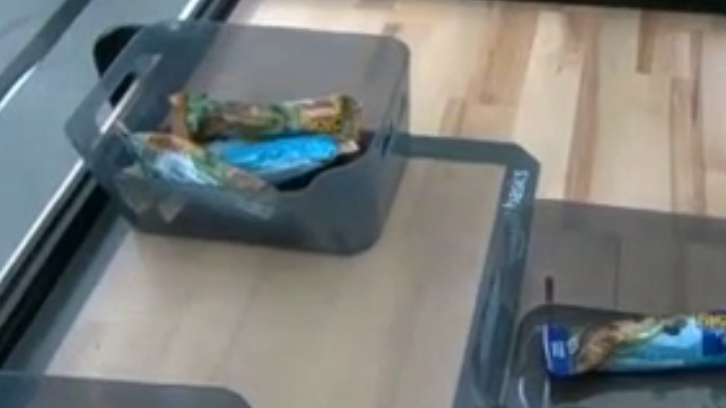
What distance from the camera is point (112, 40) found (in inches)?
27.84

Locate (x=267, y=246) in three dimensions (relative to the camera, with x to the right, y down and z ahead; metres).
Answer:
(-0.061, 0.029, 0.577)

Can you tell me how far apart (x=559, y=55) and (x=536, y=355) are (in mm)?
307

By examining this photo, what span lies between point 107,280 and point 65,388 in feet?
0.539

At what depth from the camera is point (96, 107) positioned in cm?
58.3

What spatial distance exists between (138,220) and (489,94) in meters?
0.274

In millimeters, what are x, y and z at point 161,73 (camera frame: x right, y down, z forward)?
(-139, -90, 647)

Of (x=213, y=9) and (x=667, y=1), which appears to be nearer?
(x=667, y=1)

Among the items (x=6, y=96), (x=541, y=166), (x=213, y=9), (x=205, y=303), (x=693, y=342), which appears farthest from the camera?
(x=6, y=96)

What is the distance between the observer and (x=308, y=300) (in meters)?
0.537

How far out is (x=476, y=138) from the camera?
0.628m

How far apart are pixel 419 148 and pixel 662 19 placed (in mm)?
259

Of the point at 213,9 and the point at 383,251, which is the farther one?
the point at 213,9

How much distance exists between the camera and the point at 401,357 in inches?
19.46

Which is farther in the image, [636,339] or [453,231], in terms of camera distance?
[453,231]

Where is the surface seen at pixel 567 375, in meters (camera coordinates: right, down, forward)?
(0.116, 0.097, 0.460)

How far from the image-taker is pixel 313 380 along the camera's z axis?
19.41 inches

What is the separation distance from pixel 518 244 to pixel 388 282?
89 millimetres

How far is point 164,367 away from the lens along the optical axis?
517mm

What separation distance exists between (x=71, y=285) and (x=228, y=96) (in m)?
0.178

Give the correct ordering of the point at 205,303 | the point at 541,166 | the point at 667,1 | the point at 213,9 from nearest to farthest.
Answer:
the point at 205,303, the point at 541,166, the point at 667,1, the point at 213,9

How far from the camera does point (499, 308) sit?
0.485m

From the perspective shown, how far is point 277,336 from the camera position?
0.520 m
